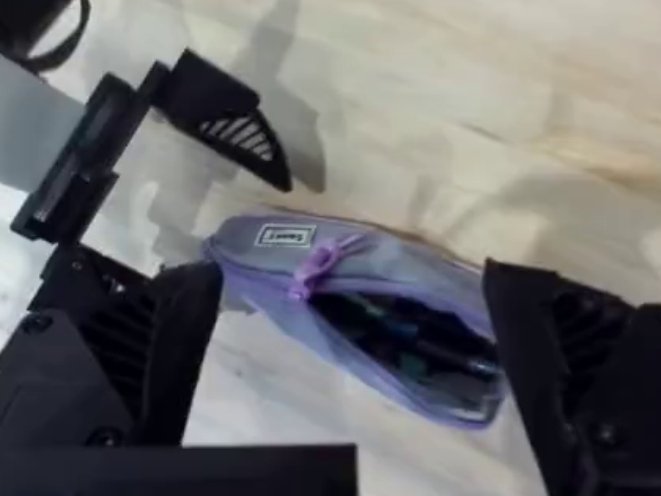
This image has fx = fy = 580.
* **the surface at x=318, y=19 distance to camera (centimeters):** 43
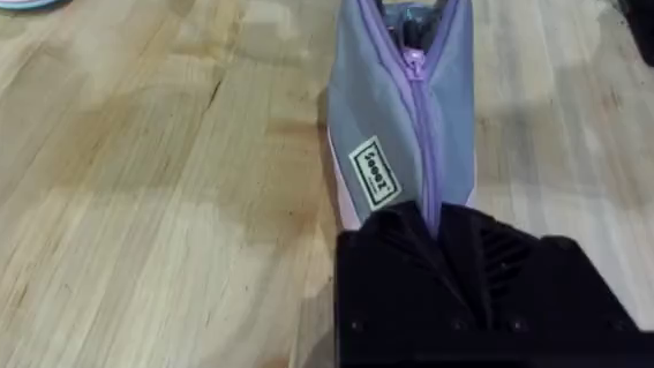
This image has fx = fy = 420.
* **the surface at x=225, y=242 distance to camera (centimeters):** 25
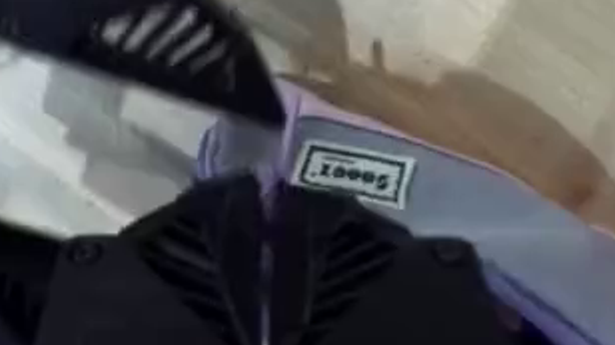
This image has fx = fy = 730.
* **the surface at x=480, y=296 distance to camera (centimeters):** 14
